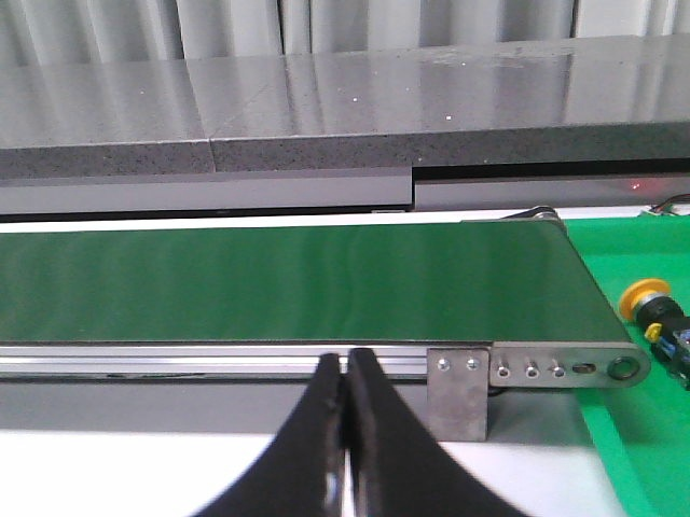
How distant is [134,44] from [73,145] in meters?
0.701

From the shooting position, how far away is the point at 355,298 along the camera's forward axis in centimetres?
33.6

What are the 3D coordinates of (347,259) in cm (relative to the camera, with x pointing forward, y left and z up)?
(38.1, -0.4, -0.9)

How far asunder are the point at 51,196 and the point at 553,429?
1.958ft

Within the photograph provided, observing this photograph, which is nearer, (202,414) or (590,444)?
(590,444)

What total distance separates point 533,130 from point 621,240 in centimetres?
14.0

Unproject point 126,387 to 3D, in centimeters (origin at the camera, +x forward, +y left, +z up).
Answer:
(38.1, 15.3, -10.1)

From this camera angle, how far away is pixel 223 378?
1.073ft

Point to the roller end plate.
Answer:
(573, 371)

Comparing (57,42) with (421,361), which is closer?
(421,361)

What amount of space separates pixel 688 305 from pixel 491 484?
243mm

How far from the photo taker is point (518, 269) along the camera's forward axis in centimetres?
35.2

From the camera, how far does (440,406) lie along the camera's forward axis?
1.013 ft

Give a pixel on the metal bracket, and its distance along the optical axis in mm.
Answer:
[458,390], 301 mm

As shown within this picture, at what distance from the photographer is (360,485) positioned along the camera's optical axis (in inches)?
3.20

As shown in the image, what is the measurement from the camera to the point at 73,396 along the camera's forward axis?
1.232 feet

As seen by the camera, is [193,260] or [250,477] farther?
[193,260]

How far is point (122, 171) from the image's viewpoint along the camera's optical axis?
0.607 metres

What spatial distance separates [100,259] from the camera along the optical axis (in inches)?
15.92

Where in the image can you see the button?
[653,316]
